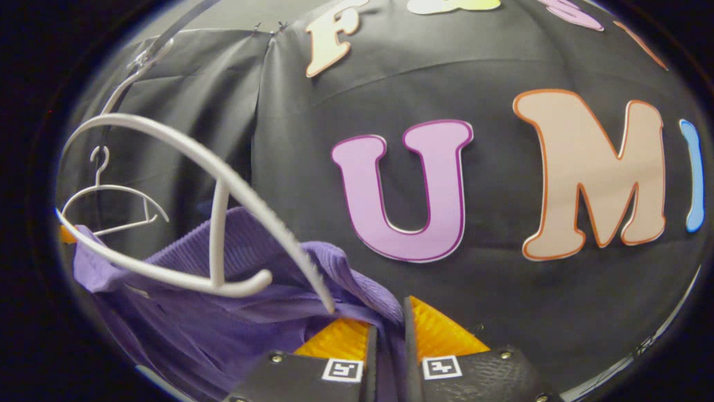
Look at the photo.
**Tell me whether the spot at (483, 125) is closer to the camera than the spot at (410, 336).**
no

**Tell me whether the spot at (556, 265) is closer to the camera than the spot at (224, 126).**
yes

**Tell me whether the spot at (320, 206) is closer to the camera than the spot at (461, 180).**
no

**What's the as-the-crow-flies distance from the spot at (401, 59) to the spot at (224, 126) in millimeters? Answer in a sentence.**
Between the spot at (401, 59) and the spot at (224, 126), the distance is 551 mm.

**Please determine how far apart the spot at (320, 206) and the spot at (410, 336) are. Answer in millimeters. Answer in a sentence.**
Taking depth into account, the spot at (320, 206) and the spot at (410, 336) are 460 mm apart.

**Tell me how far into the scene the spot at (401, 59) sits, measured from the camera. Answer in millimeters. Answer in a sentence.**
As far as I can tell, the spot at (401, 59) is 366 mm from the camera.

